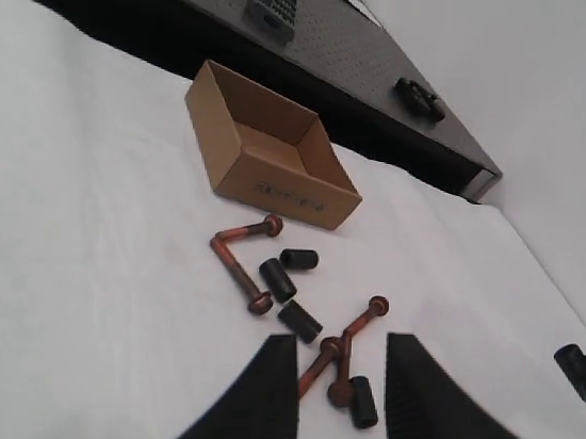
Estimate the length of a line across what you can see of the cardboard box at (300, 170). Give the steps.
Real span ≈ 19.0 cm
Endpoints: (190, 114), (361, 202)
Span in pixels = √((361 - 190)² + (202 - 114)²) = 192 px
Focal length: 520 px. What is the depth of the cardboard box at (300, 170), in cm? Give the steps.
Distance from the camera = focal length × real span / span in pixels = 520 × 19.0 / 192 = 51.5 cm
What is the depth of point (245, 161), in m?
0.44
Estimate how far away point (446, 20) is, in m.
1.22
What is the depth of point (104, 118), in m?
0.43
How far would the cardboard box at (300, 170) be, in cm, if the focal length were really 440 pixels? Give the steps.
Distance from the camera = focal length × real span / span in pixels = 440 × 19.0 / 192 = 43.5 cm
